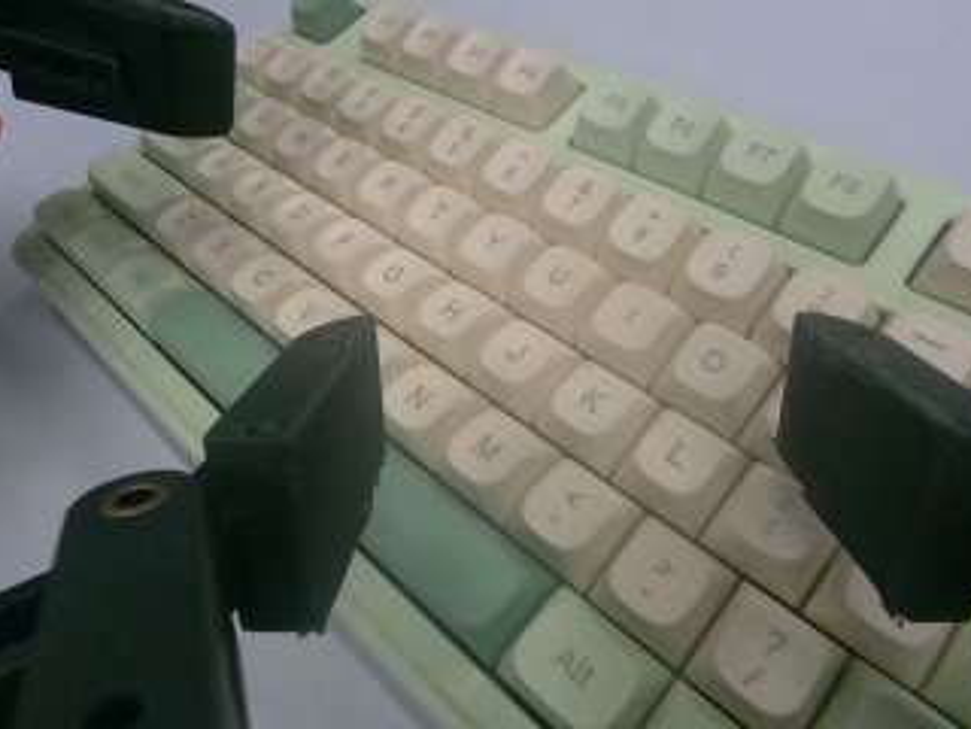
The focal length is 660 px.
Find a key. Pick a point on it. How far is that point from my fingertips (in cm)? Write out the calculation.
Where the fingertips would meet: pixel (588, 402), depth ≈ 11.2 cm
Key: pixel (659, 590), depth ≈ 10.2 cm
Ahead = object depth - fingertip depth = 10.2 - 11.2 = -1.0 cm
Right of the fingertips ≈ 1.0 cm
Down from the fingertips ≈ 2.9 cm
Distance = √(ahead² + right² + down²) = √((-1.0)² + 1.0² + 2.9²) = 3.2 cm
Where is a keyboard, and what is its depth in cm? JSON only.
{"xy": [584, 232], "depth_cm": 14.4}
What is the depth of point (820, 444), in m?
0.09
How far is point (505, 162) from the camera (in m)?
0.16
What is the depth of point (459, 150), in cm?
16.3
